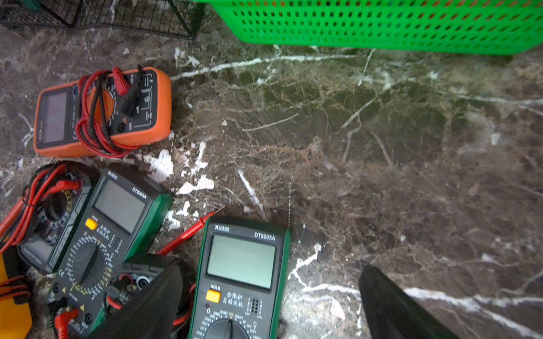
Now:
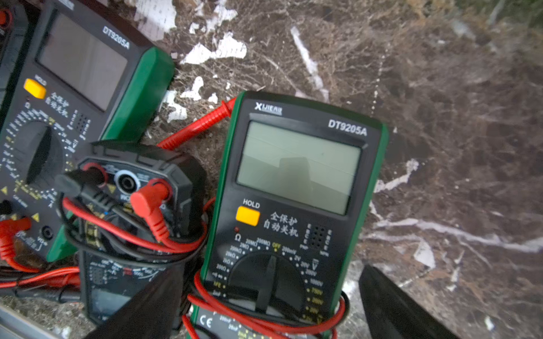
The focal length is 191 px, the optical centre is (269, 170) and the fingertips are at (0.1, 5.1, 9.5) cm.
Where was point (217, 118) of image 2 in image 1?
[196, 228]
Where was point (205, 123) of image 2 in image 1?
[190, 232]
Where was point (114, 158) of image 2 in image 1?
[136, 270]
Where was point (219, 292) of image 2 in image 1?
out of view
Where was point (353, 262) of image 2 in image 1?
[292, 320]
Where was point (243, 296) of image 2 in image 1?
out of view
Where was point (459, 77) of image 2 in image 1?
[334, 192]
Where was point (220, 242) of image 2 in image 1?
[198, 315]
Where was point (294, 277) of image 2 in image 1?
[243, 335]
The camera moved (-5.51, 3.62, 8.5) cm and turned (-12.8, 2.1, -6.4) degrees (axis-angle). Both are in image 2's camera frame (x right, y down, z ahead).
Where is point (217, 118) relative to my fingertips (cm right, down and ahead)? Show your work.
Match in image 1: (196, 228)
Lens distortion: small, but non-square pixels can throw off triangulation
Depth ~ 13.0 cm
Right of the camera ~ -3.6 cm
Down from the camera ~ -3.3 cm
Offset = (right, down, depth) - fingertips = (-3.6, -3.3, 13.0) - (0.1, 5.1, 9.5) = (-3.7, -8.4, 3.5) cm
Between the fingers? no
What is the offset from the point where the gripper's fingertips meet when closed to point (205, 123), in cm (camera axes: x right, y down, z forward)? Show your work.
Match in image 1: (190, 232)
Lens distortion: small, but non-square pixels can throw off triangulation
Depth ~ 13.1 cm
Right of the camera ~ -4.4 cm
Down from the camera ~ -3.0 cm
Offset = (right, down, depth) - fingertips = (-4.4, -3.0, 13.1) - (0.1, 5.1, 9.5) = (-4.5, -8.1, 3.6) cm
Between the fingers? no
